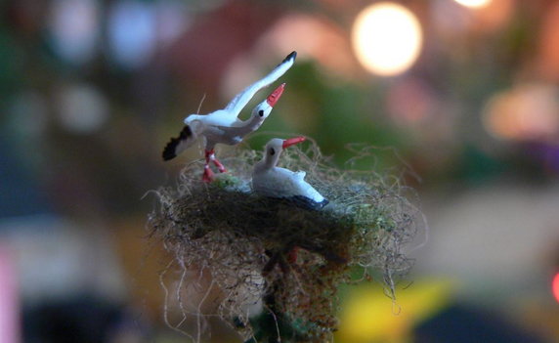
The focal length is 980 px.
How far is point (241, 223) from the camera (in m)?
0.13
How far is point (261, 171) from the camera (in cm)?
12.8
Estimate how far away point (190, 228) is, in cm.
13.2
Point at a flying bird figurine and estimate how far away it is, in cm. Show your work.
Position in the image: (228, 120)
Edges: (164, 159), (296, 56)
Size in pixels = sqrt((296 - 164)^2 + (159 - 56)^2) = 167 px
Actual size: about 2.2 cm
Depth = focal length * actual size / size in pixels = 980 * 2.2 / 167 = 12.9 cm
